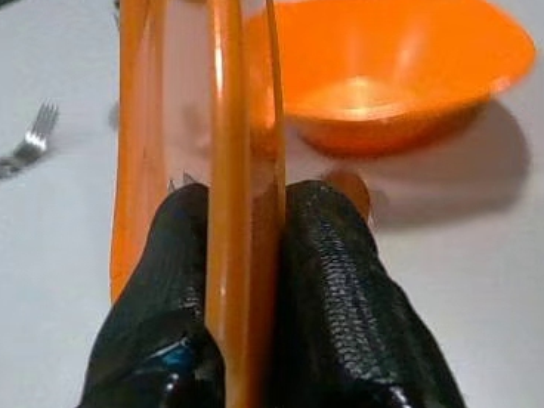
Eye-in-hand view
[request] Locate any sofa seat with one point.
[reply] I'd need a view that shows the sofa seat, and this one doesn't.
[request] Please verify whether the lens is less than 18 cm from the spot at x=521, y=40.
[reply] no
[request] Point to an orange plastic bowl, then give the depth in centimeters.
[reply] x=380, y=65, 40 cm
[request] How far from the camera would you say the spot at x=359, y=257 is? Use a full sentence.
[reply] Measured from the camera, the spot at x=359, y=257 is 7 cm away.
